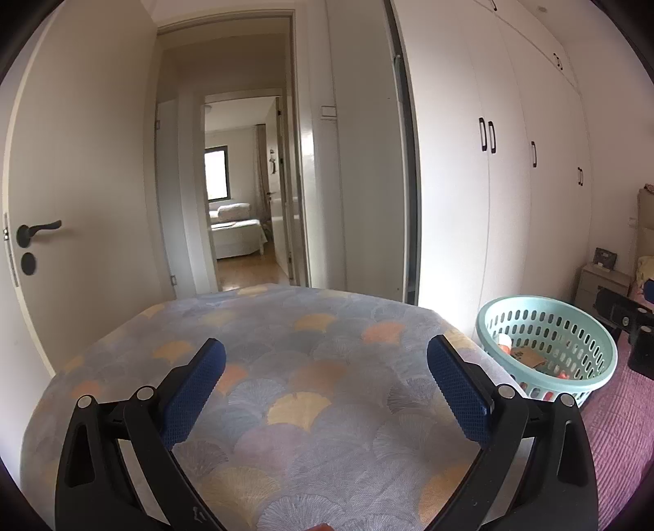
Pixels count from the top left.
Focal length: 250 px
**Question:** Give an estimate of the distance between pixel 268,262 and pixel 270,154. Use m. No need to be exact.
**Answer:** Estimated: 1.47 m.

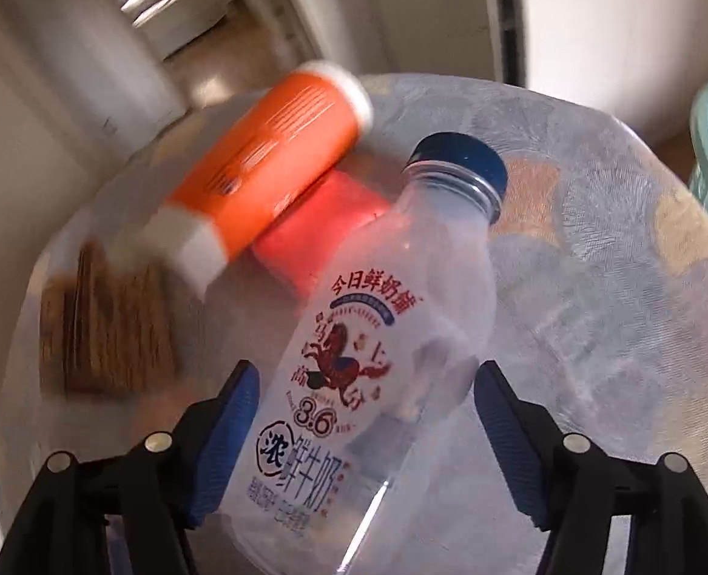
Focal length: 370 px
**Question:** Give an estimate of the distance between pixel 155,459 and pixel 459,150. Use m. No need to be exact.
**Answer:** Estimated: 0.13 m.

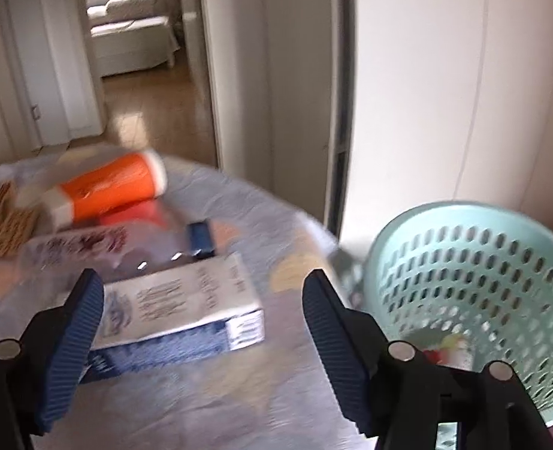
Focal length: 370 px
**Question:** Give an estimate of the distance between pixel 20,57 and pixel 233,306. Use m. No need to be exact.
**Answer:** Estimated: 2.50 m.

